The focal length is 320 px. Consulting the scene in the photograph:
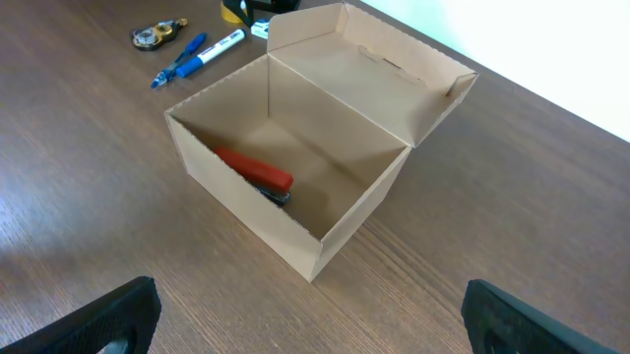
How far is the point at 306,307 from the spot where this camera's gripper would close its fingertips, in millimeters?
230

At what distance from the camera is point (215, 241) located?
13.15 inches

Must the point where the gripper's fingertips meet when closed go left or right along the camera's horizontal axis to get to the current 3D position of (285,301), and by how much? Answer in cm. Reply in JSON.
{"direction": "left", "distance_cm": 2.5}

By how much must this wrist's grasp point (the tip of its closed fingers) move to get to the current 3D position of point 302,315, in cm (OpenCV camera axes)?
(-0.9, 9.7, 20.7)

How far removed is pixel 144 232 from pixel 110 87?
0.239m

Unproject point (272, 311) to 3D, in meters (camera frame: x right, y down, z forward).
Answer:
(-0.038, 0.128, 0.302)

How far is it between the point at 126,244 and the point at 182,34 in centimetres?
36.3

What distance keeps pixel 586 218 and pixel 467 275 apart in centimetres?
19.4

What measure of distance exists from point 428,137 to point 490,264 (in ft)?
0.606

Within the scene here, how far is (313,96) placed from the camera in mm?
351

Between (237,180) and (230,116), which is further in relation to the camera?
(230,116)

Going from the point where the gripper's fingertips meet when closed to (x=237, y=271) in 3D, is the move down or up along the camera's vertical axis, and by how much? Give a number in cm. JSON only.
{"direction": "down", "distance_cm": 6.1}

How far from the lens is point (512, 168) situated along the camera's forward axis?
1.411ft

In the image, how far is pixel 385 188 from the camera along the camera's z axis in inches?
12.77

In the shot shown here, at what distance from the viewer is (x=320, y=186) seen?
38.4cm

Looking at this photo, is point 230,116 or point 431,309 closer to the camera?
point 431,309

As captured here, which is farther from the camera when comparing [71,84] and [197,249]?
[71,84]

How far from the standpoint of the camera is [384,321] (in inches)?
12.04

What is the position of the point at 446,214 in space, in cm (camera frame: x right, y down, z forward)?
(16.0, 4.6, 37.9)

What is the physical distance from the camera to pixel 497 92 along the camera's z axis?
0.519 metres

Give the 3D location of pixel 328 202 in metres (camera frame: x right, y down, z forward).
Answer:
(0.019, 0.030, 0.373)

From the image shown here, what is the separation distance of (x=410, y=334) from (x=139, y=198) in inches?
12.47

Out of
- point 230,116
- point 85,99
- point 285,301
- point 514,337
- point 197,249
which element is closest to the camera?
point 514,337

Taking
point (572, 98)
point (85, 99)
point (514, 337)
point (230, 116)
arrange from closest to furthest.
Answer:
point (514, 337)
point (230, 116)
point (85, 99)
point (572, 98)

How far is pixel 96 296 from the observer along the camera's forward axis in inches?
11.58

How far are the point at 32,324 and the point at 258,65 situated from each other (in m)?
0.321

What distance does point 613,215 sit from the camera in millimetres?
402
